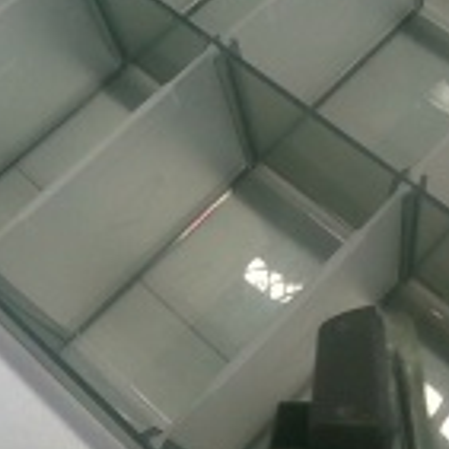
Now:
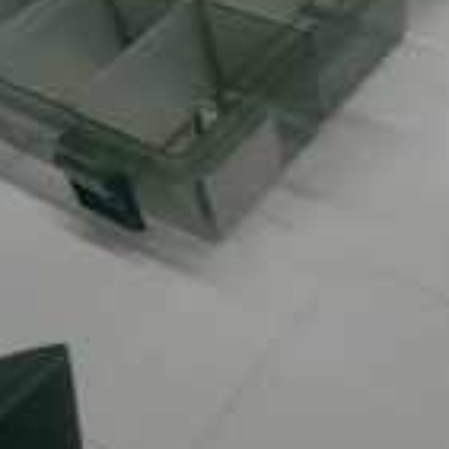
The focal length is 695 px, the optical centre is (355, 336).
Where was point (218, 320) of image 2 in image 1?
out of view
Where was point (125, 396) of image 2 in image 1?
out of view
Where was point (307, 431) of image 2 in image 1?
out of view
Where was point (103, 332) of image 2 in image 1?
out of view
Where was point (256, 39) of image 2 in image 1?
out of view
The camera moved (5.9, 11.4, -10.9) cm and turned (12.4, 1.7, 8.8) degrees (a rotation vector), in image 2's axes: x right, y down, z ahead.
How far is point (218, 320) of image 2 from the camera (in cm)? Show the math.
Match in image 1: out of view, so can't triangulate
Estimated depth ≈ 21.5 cm
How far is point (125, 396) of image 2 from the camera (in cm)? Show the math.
Match in image 1: out of view, so can't triangulate
Estimated depth ≈ 20.4 cm
